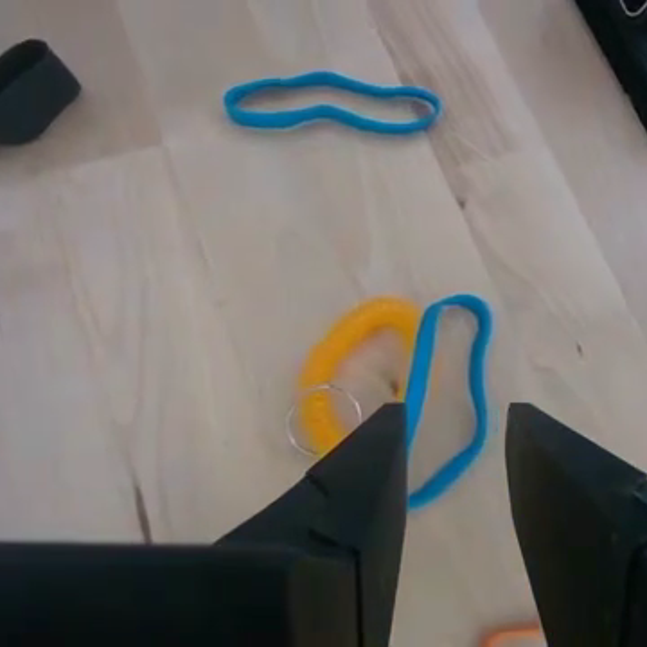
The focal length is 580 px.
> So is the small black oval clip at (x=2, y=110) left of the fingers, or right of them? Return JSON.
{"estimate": "left"}
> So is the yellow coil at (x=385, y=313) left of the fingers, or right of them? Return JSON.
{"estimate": "left"}
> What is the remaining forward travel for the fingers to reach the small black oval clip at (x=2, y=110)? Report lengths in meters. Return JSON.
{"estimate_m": 0.102}
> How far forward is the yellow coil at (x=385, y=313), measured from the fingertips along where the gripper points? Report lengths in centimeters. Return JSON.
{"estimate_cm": 9.5}
